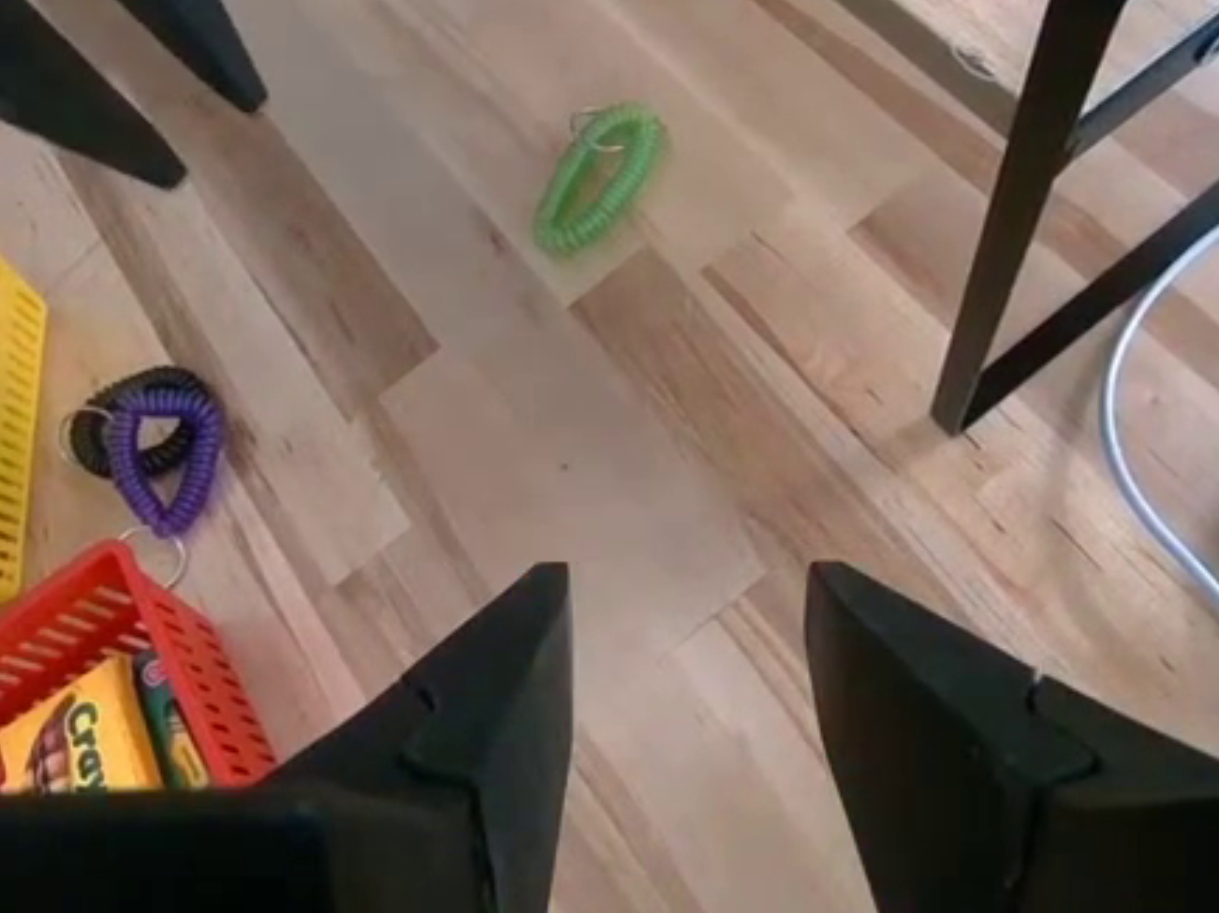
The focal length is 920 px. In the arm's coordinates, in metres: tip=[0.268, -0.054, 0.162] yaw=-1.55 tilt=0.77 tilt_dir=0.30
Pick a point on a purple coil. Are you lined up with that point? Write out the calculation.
Purple coil: pixel (181, 405)
Spot straight below the gripper: (811, 714)
Offset right in the picture ≈ -0.215 m
Offset up in the picture ≈ 0.107 m
Picture right, in the arm's axes = (cos(yaw), sin(yaw)) = (cos(-1.55), sin(-1.55)) = (0.021, -1.000)
Picture up, in the arm's axes = (-sin(yaw), cos(yaw)) = (1.000, 0.021)
Move = offset right × picture right + offset up × picture up = -0.215 × (0.021, -1.000) + 0.107 × (1.000, 0.021) = (0.102, 0.217) m
New position = tip + move = (0.268, -0.054) + (0.102, 0.217) = (0.370, 0.163) m
Length of the move = √(0.102² + 0.217²) = 0.240 m
Lined up (within 0.02 m)? 0.240 ≥ 0.02, so no
